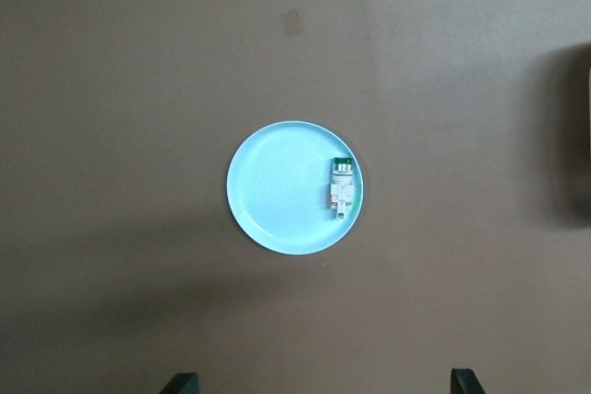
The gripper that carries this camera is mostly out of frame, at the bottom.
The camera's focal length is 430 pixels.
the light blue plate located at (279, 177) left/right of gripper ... Left
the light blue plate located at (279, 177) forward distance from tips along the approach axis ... 16.9 inches
